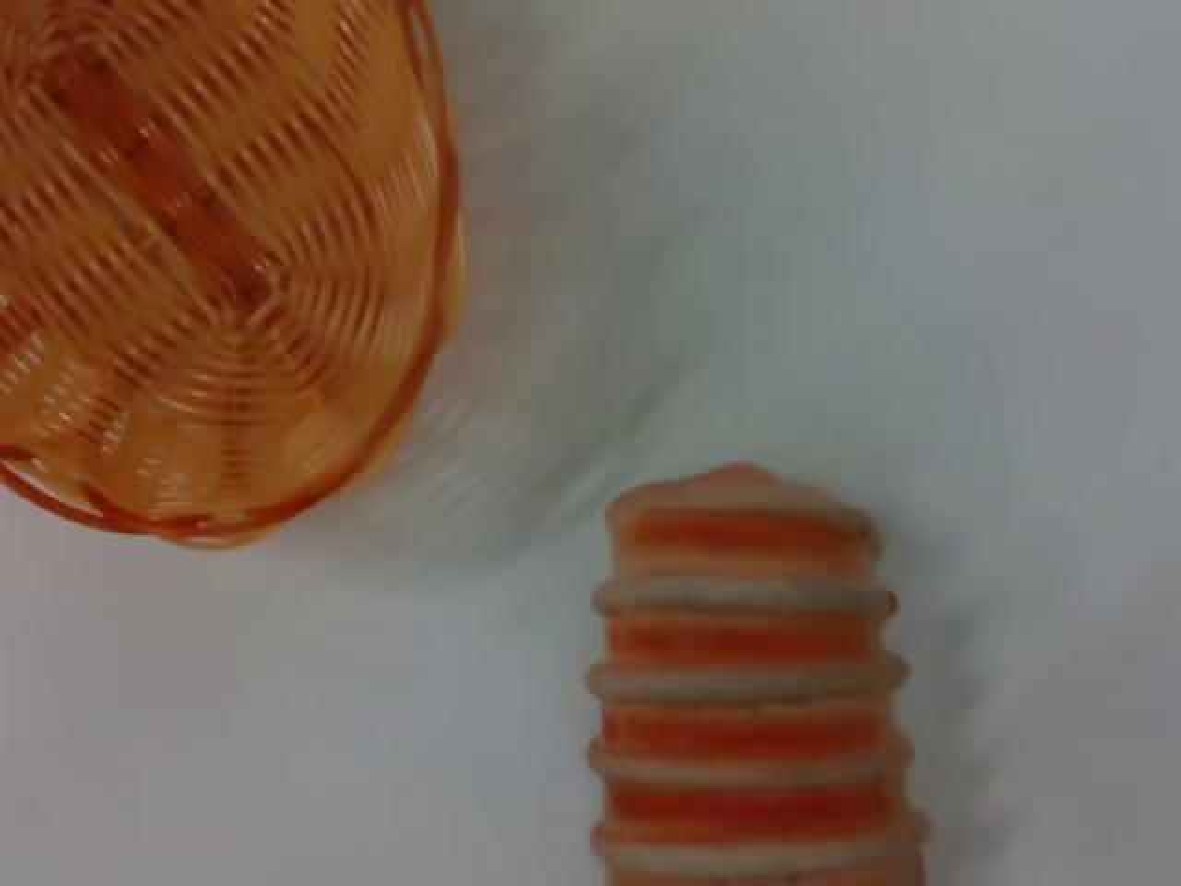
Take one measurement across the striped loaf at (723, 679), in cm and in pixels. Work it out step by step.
Physical span ≈ 5.8 cm
Opposite edges: (589, 686), (904, 671)
Span in the image = √((904 - 589)² + (686 - 671)²) = 315 px
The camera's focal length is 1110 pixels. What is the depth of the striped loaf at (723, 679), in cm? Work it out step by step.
Depth = focal length × physical span / span in the image = 1110 × 5.8 / 315 = 20.4 cm
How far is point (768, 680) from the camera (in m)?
0.196
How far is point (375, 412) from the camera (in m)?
0.209
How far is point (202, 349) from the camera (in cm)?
23.5
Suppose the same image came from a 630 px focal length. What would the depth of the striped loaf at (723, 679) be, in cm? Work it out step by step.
Depth = focal length × physical span / span in the image = 630 × 5.8 / 315 = 11.6 cm
